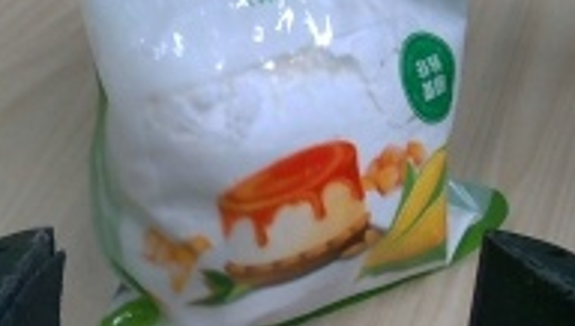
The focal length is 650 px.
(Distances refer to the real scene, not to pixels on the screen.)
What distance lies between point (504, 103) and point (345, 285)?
0.132 metres

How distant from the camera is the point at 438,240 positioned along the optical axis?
0.637 feet

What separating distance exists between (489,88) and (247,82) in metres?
0.160

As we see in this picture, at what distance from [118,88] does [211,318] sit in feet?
0.213

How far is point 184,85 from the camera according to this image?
0.143 metres

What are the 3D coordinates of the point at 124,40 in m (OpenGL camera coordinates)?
(-0.035, 0.026, -0.137)

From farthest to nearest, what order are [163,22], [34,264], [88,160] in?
[88,160], [163,22], [34,264]

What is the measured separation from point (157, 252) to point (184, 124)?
0.113 ft

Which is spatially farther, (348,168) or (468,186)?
(468,186)

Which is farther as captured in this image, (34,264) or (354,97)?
(354,97)

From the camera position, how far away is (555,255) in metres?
0.096

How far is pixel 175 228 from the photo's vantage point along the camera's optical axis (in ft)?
0.499

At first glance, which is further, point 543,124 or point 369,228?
point 543,124

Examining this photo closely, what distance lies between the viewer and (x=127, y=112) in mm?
140

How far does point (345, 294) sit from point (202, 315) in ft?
0.141

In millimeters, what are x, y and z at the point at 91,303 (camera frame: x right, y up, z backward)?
(-60, -43, -190)

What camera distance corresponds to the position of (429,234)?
189 mm

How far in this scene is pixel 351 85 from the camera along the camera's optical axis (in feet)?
0.537

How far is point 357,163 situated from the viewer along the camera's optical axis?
165mm

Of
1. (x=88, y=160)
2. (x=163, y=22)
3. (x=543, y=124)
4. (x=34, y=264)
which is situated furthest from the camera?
(x=543, y=124)

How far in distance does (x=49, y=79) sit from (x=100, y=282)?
0.097 m

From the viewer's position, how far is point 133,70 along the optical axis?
0.138 meters

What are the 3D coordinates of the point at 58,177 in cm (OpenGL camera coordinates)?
(-8.0, -0.5, -22.0)
